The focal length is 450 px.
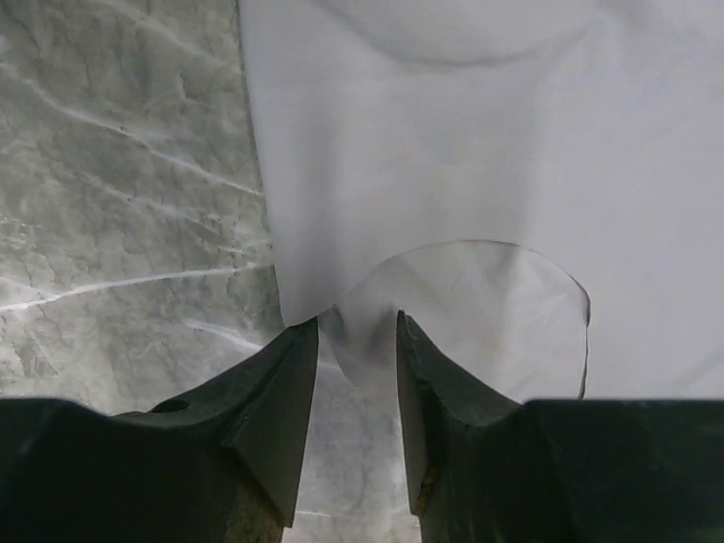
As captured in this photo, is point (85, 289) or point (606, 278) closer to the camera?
point (85, 289)

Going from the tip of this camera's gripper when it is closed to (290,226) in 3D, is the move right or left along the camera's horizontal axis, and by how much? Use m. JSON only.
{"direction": "left", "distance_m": 0.019}

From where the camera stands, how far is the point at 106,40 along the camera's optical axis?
0.358ft

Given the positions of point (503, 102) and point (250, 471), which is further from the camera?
point (503, 102)

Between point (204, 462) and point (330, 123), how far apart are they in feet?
0.319

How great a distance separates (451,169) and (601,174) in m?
0.051

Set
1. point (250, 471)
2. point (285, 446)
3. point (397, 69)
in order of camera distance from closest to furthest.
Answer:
point (250, 471) → point (285, 446) → point (397, 69)

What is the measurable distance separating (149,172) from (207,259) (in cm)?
3.0

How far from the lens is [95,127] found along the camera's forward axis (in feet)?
0.382

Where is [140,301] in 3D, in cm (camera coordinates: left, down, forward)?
(7.2, 1.0, 13.8)

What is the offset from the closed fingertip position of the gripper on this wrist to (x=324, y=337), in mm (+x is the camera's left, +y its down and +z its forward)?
(11, 5, 6)

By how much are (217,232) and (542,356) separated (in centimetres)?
12.5

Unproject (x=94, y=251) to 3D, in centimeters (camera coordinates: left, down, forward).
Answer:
(8.1, -0.5, 13.0)

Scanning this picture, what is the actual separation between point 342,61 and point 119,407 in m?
0.135

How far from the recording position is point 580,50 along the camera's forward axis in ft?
0.413

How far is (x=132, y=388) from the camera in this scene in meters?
0.150

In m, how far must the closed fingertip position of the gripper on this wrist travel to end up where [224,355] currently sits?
0.046

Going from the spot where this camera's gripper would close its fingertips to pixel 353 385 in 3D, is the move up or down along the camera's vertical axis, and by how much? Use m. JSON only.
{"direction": "down", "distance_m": 0.024}

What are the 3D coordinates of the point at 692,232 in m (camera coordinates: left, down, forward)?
(-0.115, -0.013, 0.158)

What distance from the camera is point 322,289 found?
0.147m

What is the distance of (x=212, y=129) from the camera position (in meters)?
0.121

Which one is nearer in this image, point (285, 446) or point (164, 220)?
point (285, 446)

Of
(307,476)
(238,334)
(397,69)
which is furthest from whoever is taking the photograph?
(307,476)

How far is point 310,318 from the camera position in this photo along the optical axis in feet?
0.494

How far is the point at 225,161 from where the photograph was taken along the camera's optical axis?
12.5 centimetres

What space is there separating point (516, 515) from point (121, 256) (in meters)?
0.130

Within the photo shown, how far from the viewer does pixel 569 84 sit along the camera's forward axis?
0.424ft
